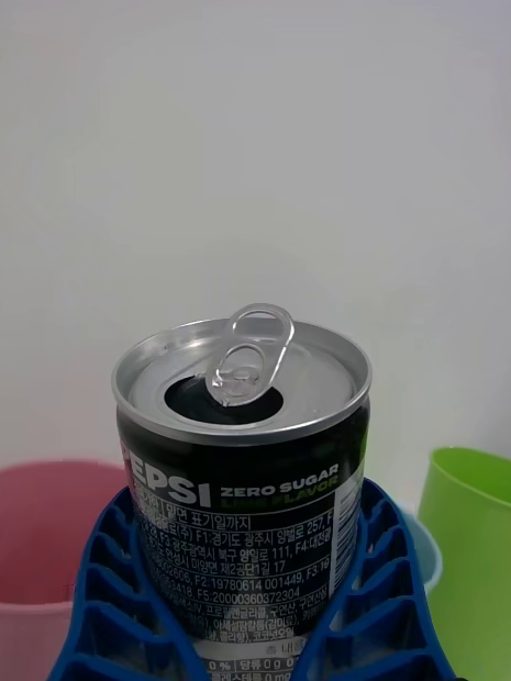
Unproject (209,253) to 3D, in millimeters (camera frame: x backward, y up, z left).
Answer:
(-426, 86, 45)

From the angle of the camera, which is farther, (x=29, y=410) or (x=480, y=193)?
(x=480, y=193)

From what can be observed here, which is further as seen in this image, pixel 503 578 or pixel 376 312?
pixel 376 312

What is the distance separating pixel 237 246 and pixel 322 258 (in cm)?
11.5

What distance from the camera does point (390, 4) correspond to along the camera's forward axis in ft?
1.573

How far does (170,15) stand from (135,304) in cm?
25.7

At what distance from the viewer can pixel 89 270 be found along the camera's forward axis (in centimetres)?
37.1

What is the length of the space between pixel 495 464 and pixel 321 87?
0.522 meters

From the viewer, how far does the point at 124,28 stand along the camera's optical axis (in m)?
0.363

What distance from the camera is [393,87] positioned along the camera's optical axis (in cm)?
50.2

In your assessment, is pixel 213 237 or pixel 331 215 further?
pixel 331 215

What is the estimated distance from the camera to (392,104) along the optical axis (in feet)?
1.667

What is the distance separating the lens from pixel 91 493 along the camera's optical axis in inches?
14.65

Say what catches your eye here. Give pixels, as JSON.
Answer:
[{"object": "can", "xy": [242, 471]}]

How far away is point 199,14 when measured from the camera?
38.7cm

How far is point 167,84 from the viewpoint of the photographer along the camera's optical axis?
386 mm

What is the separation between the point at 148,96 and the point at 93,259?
0.154 meters

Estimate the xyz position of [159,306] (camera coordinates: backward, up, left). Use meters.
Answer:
(-0.409, 0.032, 0.091)
